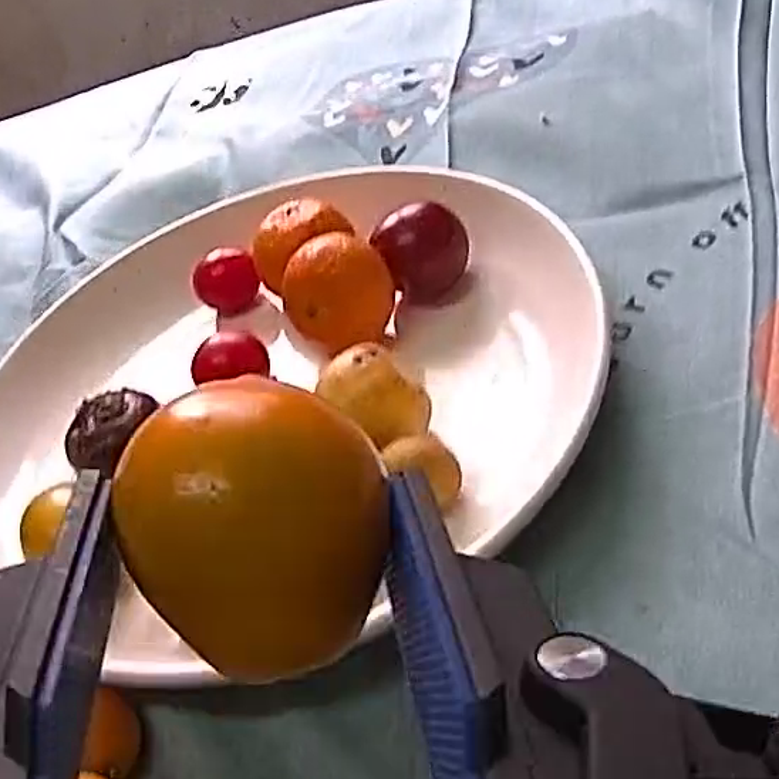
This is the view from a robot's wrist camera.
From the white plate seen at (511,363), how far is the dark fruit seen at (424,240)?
~6.2 centimeters
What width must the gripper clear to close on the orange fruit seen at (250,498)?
~4.0 centimeters
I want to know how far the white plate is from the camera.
~30.1 centimeters
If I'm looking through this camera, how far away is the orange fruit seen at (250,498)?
~10.6 centimeters
